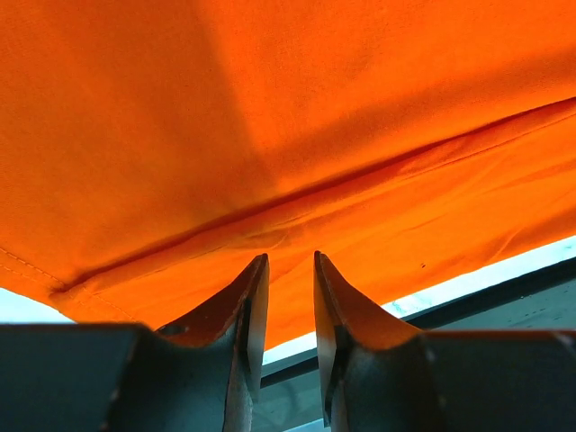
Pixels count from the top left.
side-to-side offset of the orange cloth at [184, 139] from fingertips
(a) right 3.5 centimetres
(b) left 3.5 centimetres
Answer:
b
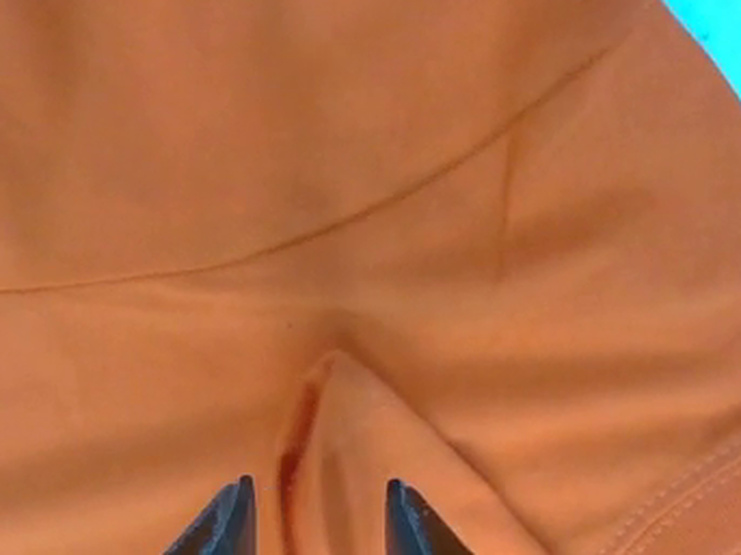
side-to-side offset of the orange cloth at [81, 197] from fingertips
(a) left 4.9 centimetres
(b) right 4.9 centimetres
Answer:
a
